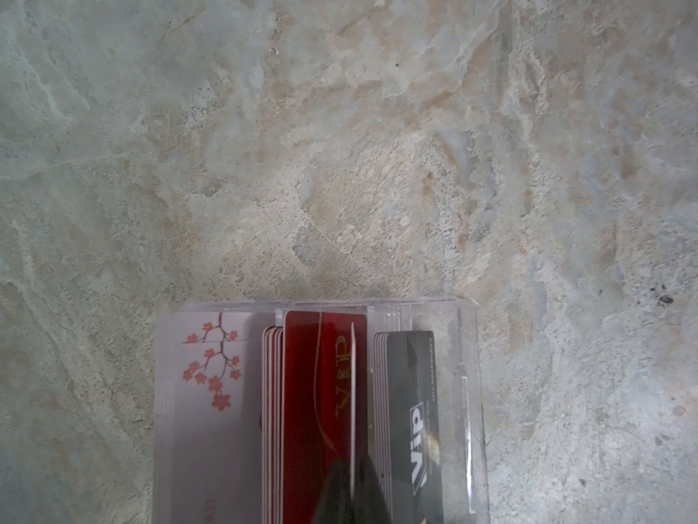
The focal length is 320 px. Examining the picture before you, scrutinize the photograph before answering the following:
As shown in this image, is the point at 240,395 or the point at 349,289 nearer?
the point at 240,395

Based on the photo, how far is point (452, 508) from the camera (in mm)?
143

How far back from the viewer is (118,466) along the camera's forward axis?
0.169 metres

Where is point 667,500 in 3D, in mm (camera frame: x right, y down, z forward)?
(146, 102, 139)

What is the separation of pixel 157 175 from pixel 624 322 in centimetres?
26.2

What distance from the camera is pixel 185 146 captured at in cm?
19.7

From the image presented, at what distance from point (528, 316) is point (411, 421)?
82 millimetres

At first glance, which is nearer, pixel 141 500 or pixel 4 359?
pixel 141 500

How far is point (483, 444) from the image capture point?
150 mm

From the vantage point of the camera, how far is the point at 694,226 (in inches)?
6.26

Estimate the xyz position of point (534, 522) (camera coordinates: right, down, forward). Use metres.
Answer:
(0.088, 0.115, 0.143)

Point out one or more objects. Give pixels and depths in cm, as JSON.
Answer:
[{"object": "whitish card", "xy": [204, 406], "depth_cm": 10.5}, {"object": "thin credit card", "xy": [306, 405], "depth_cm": 10.8}, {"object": "black Vip card", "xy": [409, 406], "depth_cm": 12.2}]

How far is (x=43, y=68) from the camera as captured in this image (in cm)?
21.8

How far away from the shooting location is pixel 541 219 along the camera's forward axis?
0.167 meters

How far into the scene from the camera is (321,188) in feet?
0.601

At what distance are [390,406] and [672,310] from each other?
0.150 metres

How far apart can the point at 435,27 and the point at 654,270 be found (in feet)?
0.544

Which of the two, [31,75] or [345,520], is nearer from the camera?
[345,520]
